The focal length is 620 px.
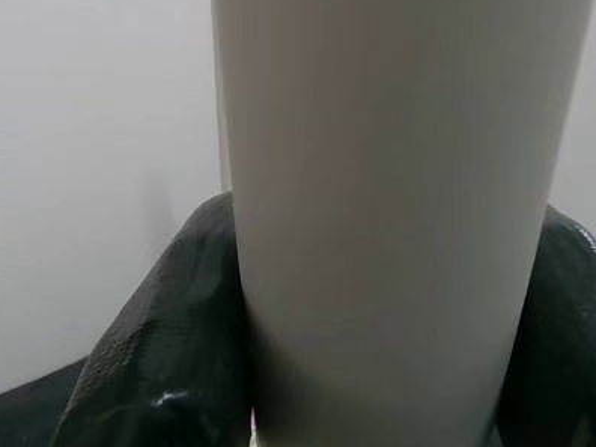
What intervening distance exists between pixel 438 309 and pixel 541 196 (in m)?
0.015

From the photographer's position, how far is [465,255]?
0.183 ft

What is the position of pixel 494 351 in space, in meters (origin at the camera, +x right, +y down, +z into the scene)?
(0.021, 0.013, 0.065)

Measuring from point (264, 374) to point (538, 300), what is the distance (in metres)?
0.031

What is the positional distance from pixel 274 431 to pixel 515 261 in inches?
1.38

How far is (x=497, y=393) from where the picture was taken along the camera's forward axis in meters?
0.071

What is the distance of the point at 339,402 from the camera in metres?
0.065

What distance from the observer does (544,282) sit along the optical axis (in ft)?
0.216

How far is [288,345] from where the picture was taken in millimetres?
64

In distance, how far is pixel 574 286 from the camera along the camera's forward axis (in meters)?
0.063

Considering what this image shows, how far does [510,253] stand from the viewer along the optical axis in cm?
5.9

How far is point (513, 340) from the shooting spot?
69 millimetres

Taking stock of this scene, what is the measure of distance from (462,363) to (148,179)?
0.501m

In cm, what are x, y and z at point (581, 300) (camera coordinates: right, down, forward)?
(2.9, 0.8, 6.2)

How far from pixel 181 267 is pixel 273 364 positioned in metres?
0.015

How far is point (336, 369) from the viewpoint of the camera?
63 mm

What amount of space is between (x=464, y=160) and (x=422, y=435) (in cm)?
3.2

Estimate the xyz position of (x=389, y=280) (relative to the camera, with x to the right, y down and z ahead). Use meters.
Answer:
(0.008, 0.005, 0.056)
